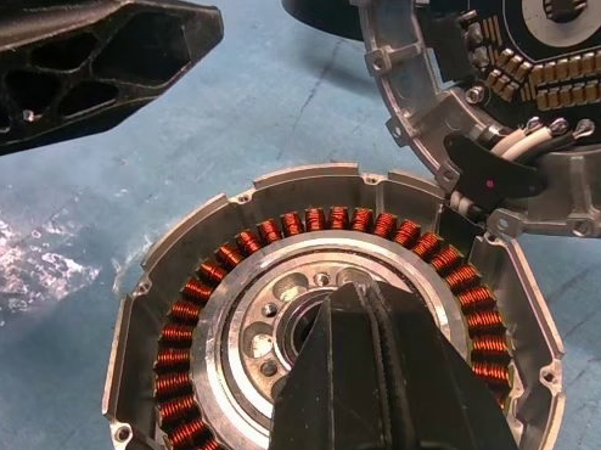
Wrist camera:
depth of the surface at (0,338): 15.8 cm
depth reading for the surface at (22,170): 20.5 cm
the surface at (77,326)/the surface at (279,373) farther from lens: the surface at (77,326)
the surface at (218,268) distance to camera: 12.6 cm
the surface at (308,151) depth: 19.0 cm
